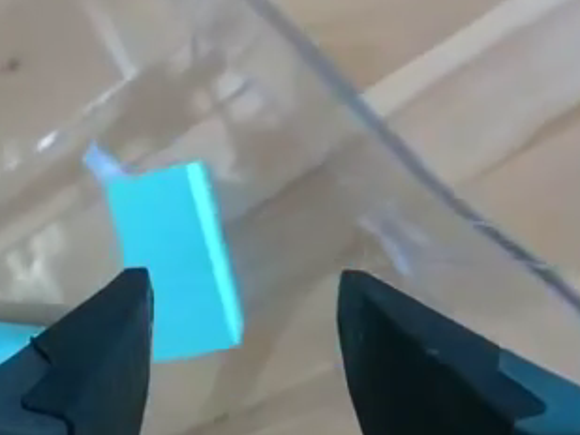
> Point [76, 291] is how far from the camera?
22.5cm
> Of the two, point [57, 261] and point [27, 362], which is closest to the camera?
point [27, 362]
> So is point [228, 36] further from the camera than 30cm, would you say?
no
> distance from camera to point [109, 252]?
22.4cm
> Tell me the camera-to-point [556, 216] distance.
22.6cm
